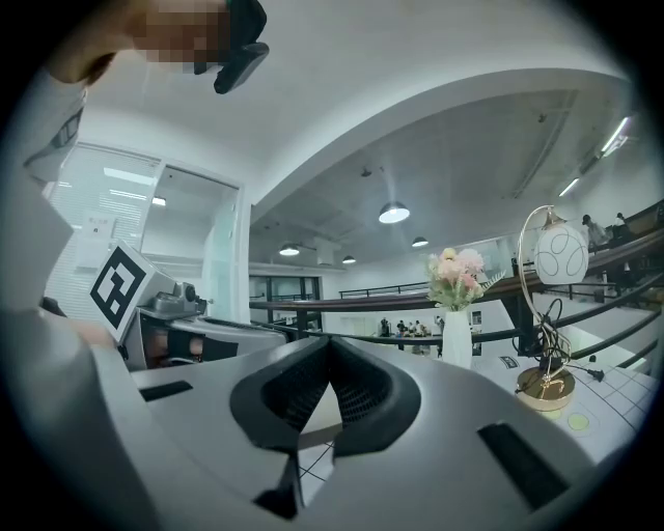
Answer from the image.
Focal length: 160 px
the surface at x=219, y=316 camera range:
1.62 meters.
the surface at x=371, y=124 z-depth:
0.88 meters.
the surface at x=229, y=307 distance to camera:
1.42 meters.
